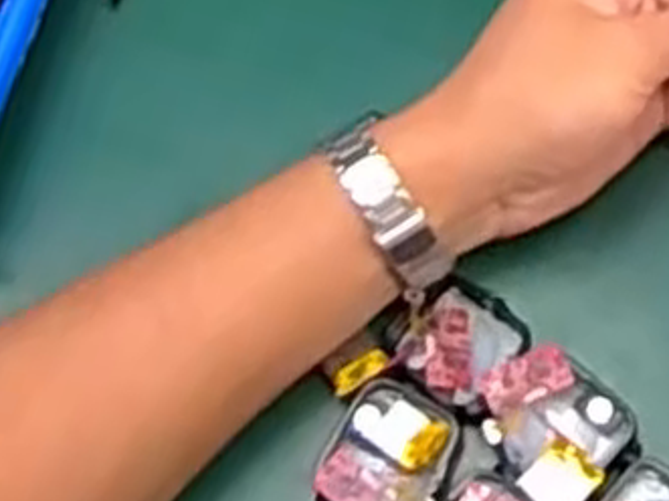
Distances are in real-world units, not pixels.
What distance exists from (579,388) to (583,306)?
0.030 meters

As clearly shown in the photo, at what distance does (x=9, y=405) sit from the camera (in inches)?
17.37

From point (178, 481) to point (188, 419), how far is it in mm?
25

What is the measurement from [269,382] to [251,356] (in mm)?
15

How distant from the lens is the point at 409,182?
45.3 cm

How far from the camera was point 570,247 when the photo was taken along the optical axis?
1.646ft

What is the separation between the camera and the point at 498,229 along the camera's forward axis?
47.2 centimetres

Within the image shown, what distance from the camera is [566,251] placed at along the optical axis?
1.644 feet

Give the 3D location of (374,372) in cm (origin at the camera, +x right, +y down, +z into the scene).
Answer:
(1.3, 4.0, 49.2)

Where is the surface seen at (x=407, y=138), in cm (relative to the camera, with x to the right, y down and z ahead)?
(2.2, -3.4, 45.5)

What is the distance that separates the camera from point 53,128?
0.552 meters

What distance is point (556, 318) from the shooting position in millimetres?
491

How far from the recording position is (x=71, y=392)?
1.457 feet

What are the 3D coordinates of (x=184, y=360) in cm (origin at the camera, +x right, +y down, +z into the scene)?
(-4.3, 3.2, 45.0)

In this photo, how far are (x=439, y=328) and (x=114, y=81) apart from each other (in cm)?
15.6

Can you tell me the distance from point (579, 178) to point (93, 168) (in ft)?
0.598

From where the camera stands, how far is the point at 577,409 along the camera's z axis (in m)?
0.479

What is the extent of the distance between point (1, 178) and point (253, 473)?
14.5 cm
